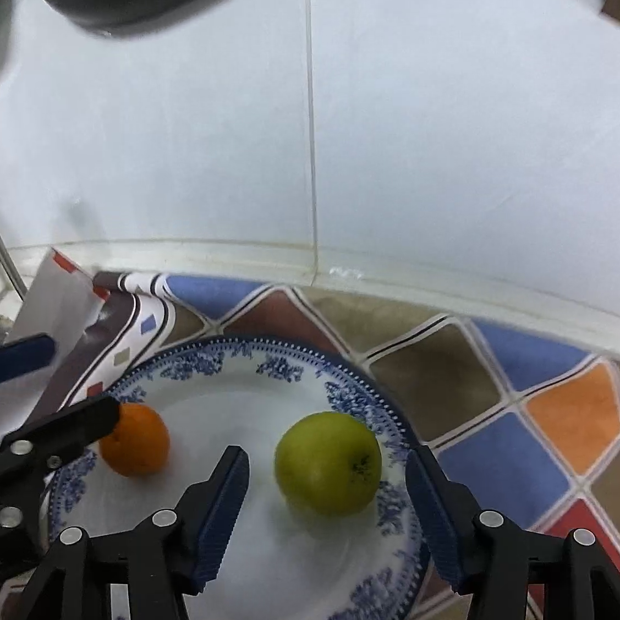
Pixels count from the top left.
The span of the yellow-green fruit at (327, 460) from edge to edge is 0.047 m.
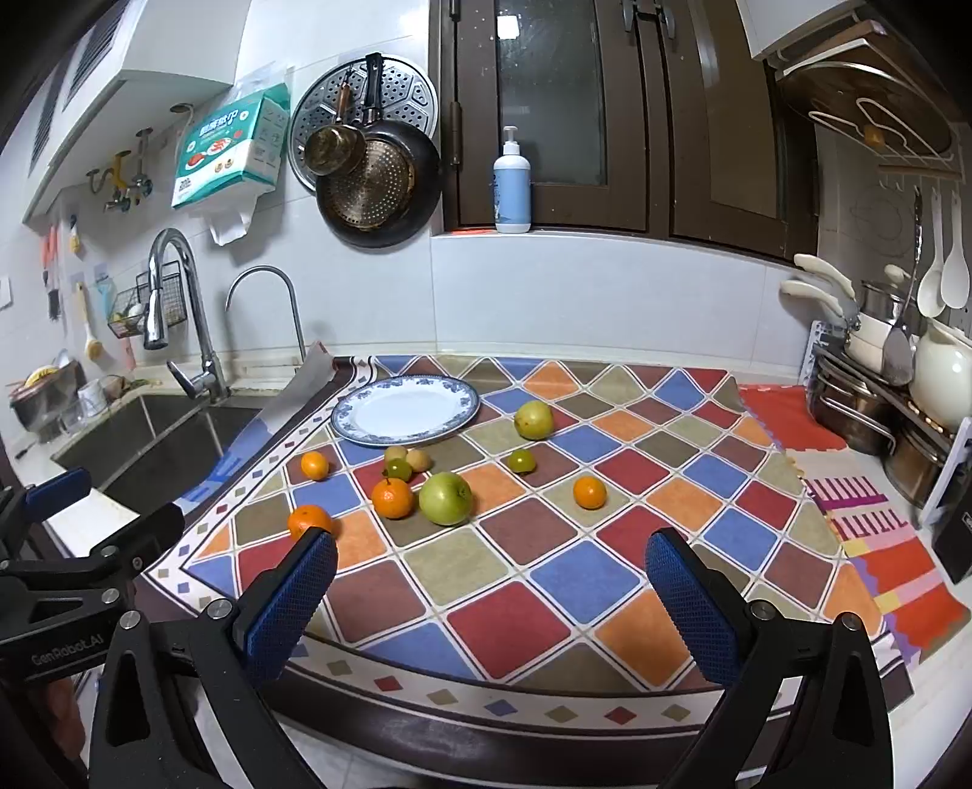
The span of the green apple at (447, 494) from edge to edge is 0.049 m.
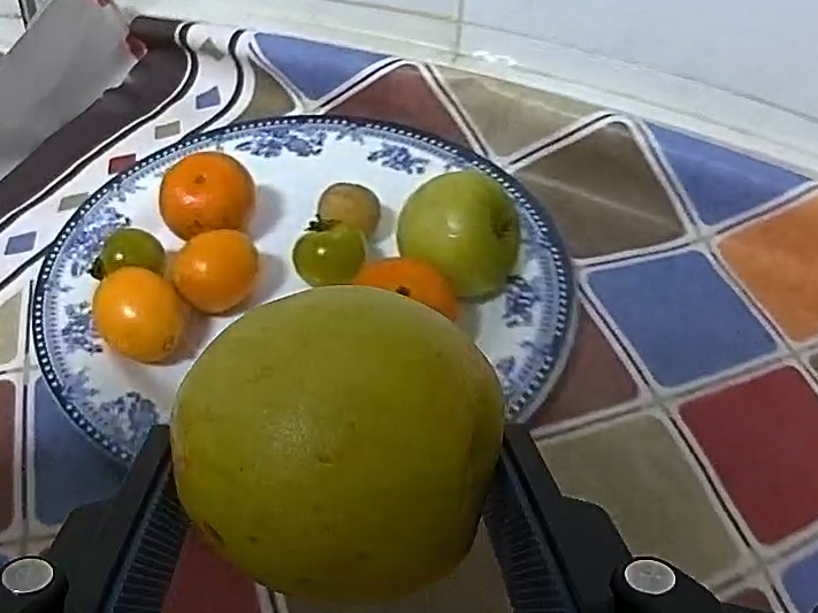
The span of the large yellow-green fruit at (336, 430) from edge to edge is 0.047 m.
